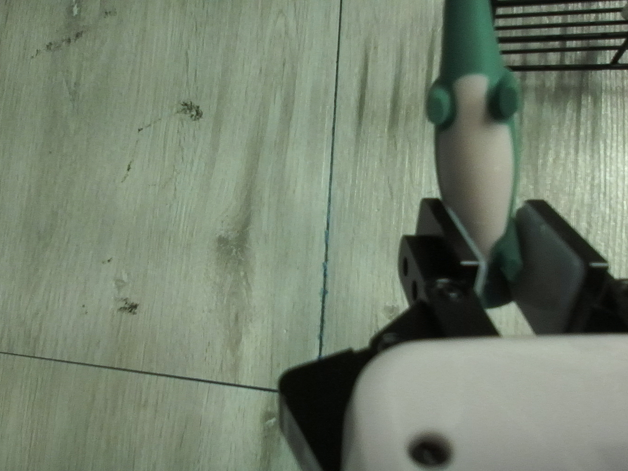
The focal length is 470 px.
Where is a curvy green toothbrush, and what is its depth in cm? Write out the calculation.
Position in the image: (473, 105)
Opposite edges: (436, 153), (518, 152)
Size in the image = sqrt((518 - 436)^2 + (153 - 152)^2) = 82 px
Physical size: about 2.2 cm
Distance from the camera = focal length * physical size / size in the image = 470 * 2.2 / 82 = 12.6 cm
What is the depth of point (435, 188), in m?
0.260
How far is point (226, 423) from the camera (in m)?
0.277
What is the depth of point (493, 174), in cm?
13.1
